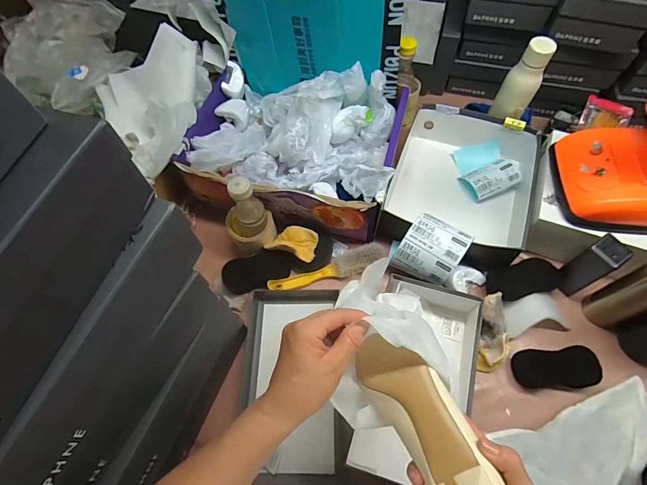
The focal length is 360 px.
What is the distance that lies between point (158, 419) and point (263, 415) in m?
0.22

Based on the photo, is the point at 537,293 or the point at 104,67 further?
the point at 104,67

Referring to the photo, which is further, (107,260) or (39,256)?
(107,260)

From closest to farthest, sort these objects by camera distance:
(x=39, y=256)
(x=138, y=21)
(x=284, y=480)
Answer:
(x=39, y=256) → (x=284, y=480) → (x=138, y=21)

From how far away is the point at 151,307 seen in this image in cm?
36.2

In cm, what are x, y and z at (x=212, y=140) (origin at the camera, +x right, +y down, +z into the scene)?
(-22.3, -20.6, 71.9)

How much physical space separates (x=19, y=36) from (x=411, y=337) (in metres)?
1.07

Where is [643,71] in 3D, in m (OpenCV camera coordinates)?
(0.646, -0.344, 0.722)

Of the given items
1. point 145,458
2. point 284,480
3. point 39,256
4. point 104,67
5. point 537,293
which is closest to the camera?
point 39,256

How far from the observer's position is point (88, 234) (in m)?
0.28

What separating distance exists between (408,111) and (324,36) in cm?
27.0

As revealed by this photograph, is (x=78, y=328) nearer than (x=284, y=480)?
Yes

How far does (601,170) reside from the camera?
1.908 ft

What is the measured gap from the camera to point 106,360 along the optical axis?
32.2 cm

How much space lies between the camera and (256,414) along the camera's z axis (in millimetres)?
314

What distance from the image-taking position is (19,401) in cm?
26.2

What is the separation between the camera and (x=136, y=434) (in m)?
0.43

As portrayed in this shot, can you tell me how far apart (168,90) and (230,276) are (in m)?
0.39

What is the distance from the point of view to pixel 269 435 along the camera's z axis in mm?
310

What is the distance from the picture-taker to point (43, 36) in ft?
2.76

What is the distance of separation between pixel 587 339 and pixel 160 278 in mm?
696

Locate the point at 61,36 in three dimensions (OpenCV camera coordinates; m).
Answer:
(-0.598, -0.471, 0.816)

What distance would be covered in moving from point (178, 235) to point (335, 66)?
52.4cm
